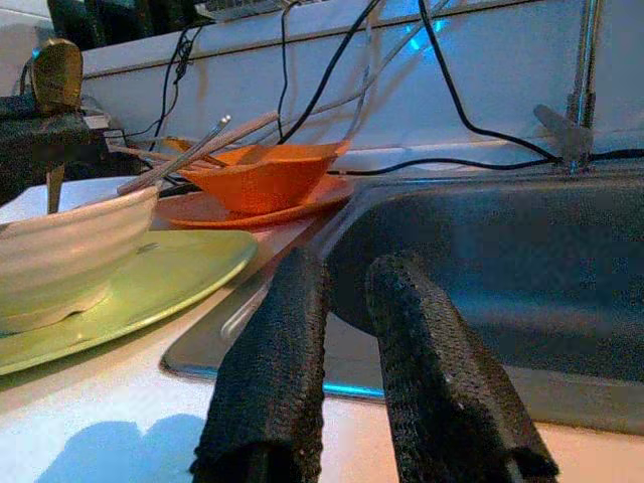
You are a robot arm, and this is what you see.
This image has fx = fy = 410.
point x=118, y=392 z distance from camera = 17.8 centimetres
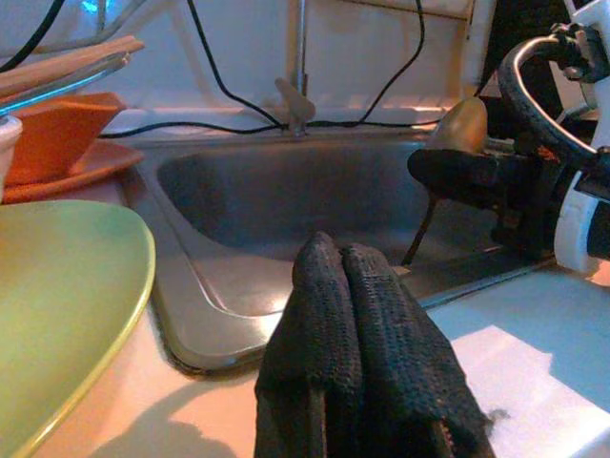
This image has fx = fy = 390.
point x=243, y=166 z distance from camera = 49.3 centimetres
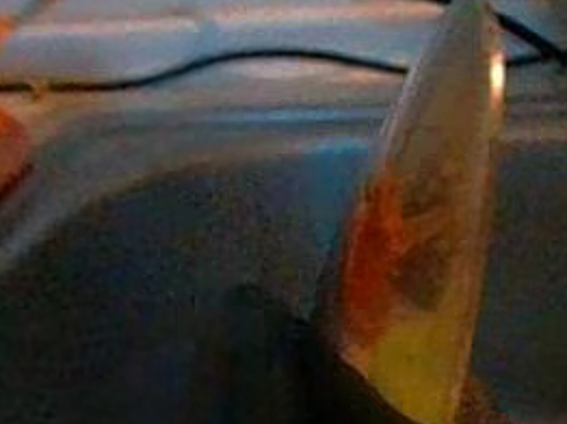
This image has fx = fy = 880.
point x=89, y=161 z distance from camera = 36.8 centimetres
